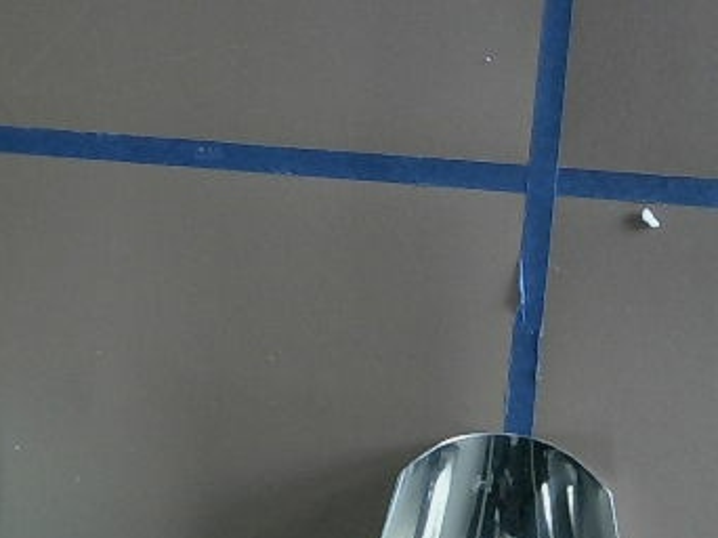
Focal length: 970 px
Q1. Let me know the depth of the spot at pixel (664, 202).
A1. Approx. 0.328 m.

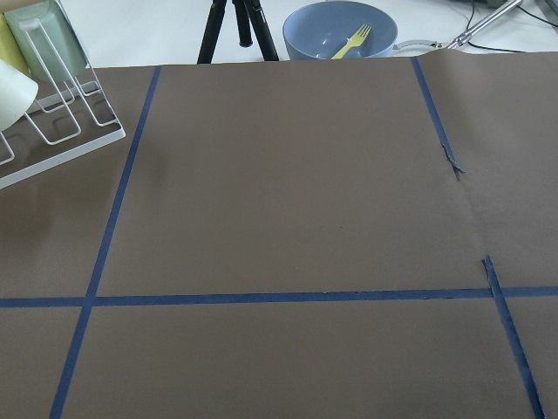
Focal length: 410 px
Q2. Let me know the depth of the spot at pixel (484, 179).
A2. Approx. 0.477 m.

